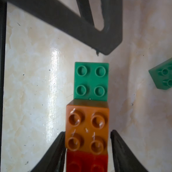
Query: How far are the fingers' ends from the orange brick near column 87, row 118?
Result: Estimated at 32mm.
